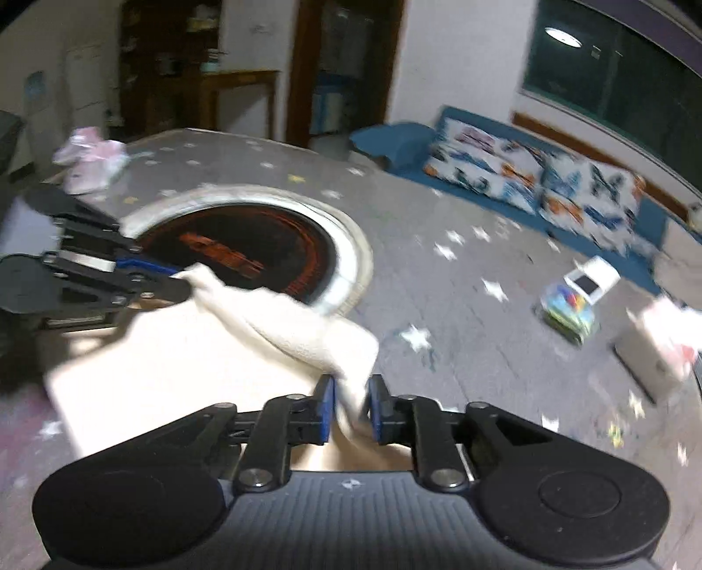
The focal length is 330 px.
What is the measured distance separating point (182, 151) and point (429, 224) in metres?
0.51

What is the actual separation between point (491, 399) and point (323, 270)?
185mm

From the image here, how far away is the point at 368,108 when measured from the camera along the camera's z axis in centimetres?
319.5

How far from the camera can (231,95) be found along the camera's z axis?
7.382 ft

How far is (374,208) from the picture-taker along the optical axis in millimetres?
413

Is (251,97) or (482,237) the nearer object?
(482,237)

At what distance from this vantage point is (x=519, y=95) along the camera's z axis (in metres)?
1.74

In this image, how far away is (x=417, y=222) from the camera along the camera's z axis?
0.40 meters

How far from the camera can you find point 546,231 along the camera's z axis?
1307 millimetres

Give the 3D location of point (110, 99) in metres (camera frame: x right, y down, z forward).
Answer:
(-3.029, -2.579, 2.657)

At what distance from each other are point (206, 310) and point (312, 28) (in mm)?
2687

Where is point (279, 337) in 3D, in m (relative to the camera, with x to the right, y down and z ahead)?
(-0.040, 0.020, 0.182)

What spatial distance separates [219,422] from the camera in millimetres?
79

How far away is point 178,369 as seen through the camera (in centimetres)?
17.5

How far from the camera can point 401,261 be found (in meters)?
0.33

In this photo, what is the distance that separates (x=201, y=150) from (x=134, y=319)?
490mm

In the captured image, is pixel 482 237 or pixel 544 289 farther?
pixel 482 237

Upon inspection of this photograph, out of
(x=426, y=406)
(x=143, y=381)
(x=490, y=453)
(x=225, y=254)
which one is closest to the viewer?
(x=490, y=453)

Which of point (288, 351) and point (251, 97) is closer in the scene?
point (288, 351)

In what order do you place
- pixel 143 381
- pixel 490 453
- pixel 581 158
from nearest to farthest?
pixel 490 453, pixel 143 381, pixel 581 158

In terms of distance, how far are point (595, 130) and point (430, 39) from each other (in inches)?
51.84

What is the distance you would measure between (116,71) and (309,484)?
4.89m

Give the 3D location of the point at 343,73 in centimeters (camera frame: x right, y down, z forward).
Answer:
(-8.7, -276.6, 322.5)
